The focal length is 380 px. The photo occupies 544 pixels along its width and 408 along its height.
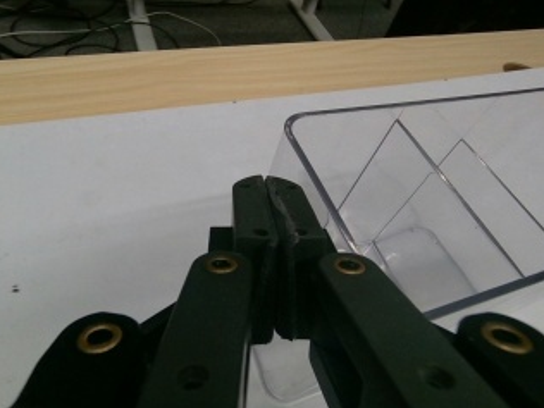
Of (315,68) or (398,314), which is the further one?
(315,68)

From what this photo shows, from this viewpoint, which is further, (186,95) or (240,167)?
(186,95)

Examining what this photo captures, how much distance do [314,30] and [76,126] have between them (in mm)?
1590

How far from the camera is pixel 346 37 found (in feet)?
5.536

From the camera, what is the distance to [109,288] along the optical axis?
0.168 meters

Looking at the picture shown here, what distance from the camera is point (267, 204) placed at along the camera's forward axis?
98mm

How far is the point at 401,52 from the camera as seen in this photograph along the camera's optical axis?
0.403m

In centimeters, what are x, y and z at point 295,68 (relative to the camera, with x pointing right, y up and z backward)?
(2.0, 12.3, -34.2)

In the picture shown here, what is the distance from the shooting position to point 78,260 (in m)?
0.172

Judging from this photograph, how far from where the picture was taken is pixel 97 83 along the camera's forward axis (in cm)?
27.3

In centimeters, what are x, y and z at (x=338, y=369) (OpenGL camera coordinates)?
(1.2, -3.1, -7.2)

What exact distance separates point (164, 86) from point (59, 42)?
50.14 inches

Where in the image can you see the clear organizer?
[443, 197]

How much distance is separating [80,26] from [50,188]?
4.758ft

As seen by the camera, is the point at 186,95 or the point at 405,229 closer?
the point at 405,229

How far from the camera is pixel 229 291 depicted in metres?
0.066

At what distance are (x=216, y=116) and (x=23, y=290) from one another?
156 mm

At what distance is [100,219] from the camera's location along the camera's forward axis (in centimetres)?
18.8
